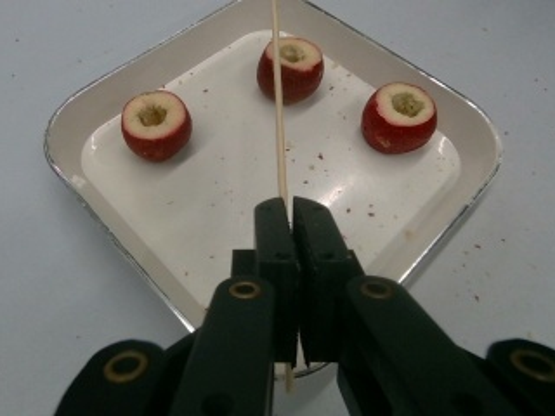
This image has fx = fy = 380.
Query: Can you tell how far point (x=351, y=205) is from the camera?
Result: Somewhere near 160 mm.
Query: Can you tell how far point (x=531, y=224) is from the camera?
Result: Somewhere near 165 mm.
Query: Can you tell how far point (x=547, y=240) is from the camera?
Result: Somewhere near 162 mm.
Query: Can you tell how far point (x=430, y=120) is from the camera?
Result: Somewhere near 159 mm.
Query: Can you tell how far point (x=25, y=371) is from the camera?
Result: Somewhere near 123 mm.
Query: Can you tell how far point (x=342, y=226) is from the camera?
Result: Somewhere near 155 mm.
